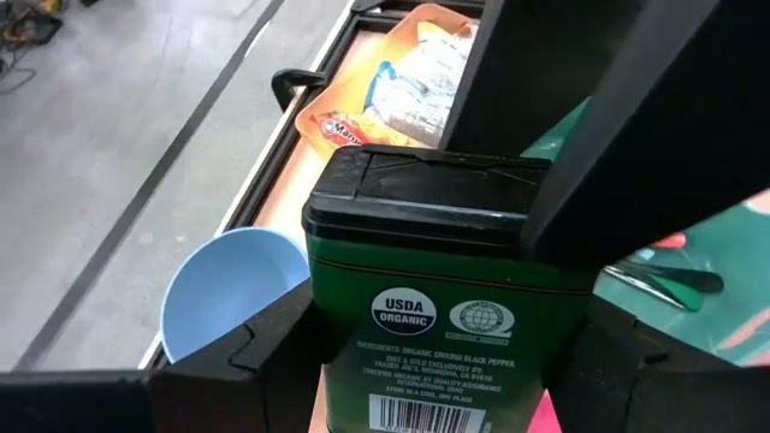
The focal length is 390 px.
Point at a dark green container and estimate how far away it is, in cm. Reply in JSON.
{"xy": [452, 316], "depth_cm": 7.7}
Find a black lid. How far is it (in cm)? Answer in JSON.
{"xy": [424, 199], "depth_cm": 7.0}
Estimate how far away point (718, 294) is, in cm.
36.0
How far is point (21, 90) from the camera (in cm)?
216.1
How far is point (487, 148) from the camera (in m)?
0.097
